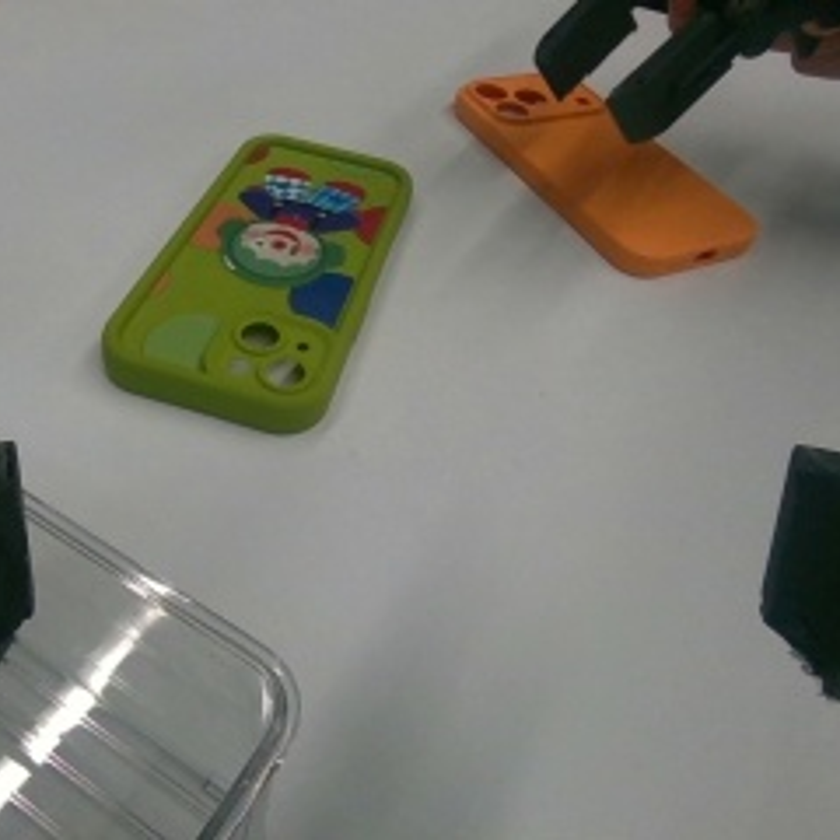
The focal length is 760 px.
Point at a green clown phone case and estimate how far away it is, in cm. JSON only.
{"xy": [232, 323], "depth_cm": 25.0}
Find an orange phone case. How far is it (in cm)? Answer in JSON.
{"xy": [659, 222], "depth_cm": 32.2}
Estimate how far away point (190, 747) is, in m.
0.174
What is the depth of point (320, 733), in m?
0.180
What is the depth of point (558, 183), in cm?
33.5
